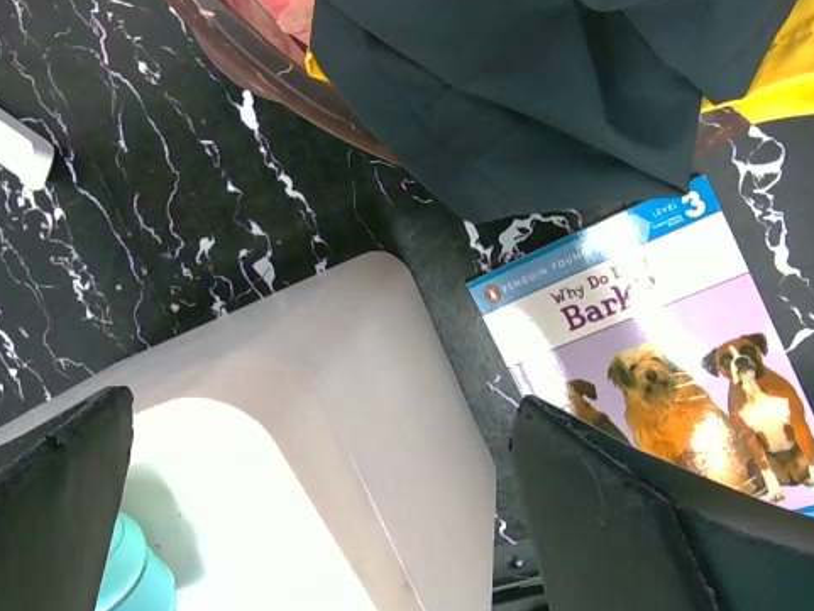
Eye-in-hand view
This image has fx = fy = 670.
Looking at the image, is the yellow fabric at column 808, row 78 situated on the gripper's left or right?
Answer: Looks like right.
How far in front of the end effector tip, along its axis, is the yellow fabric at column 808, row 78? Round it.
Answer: Roughly 16cm ahead of the tips.
